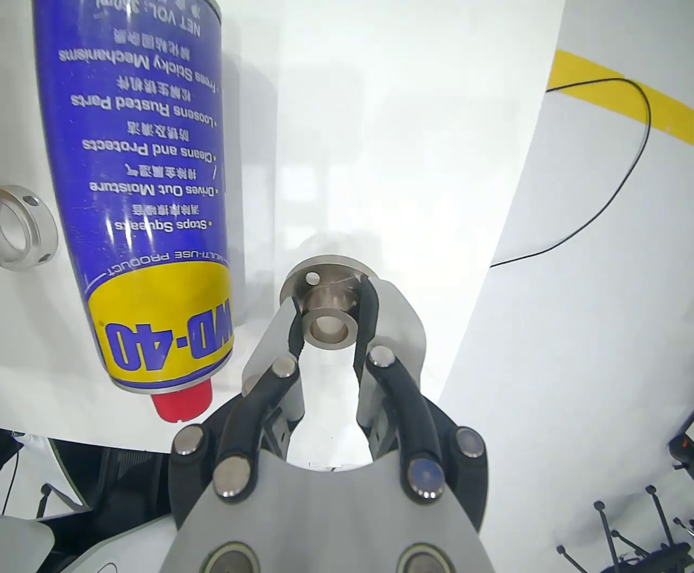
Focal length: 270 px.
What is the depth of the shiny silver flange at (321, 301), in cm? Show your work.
Actual size ≈ 4.5 cm
Edges: (309, 343), (336, 255)
Size in pixels = √((336 - 309)² + (343 - 255)²) = 92 px
Depth = focal length × actual size / size in pixels = 270 × 4.5 / 92 = 13.2 cm
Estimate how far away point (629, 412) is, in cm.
107.4
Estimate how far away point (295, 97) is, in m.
0.133
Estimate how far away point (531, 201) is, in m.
0.766
